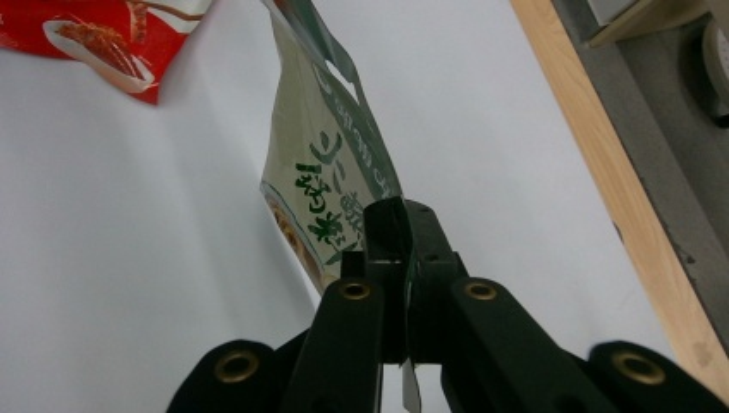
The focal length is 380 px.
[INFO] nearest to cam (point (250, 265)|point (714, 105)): Point (250, 265)
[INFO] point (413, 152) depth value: 0.324 meters
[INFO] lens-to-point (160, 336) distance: 0.238 meters
